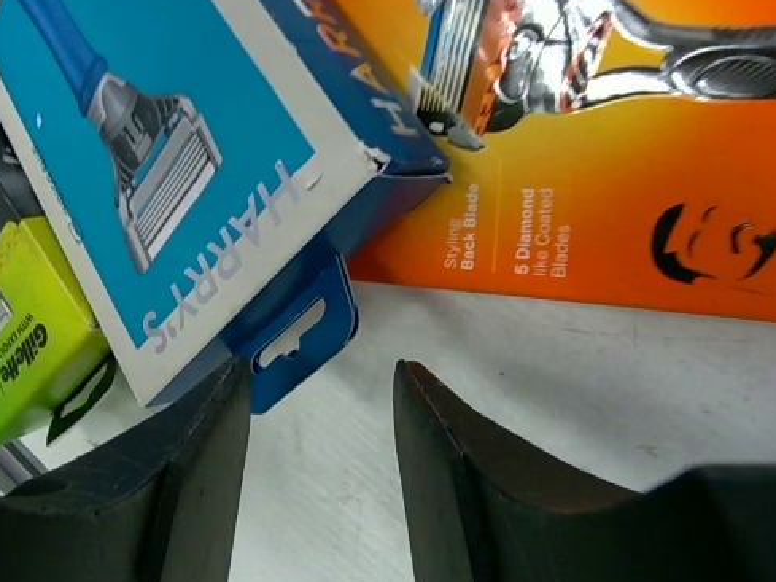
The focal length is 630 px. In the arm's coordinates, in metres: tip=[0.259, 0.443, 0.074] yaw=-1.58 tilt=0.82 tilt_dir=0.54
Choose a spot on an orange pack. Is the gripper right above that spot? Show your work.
Orange pack: pixel (613, 112)
Going straight down, the gripper lands at: (327, 353)
Error right in the image ≈ 0.058 m
Error up in the image ≈ 0.060 m
Image right, in the arm's axes = (cos(yaw), sin(yaw)) = (cos(-1.58), sin(-1.58)) = (-0.009, -1.000)
Image up, in the arm's axes = (-sin(yaw), cos(yaw)) = (1.000, -0.009)
Move = error right × image right + error up × image up = 0.058 × (-0.009, -1.000) + 0.060 × (1.000, -0.009) = (0.059, -0.059) m
Goal = tip + move = (0.259, 0.443) + (0.059, -0.059) = (0.318, 0.384) m
Distance to move = √(0.059² + (-0.059)²) = 0.083 m
Lined up (within 0.02 m)? 0.083 ≥ 0.02, so no
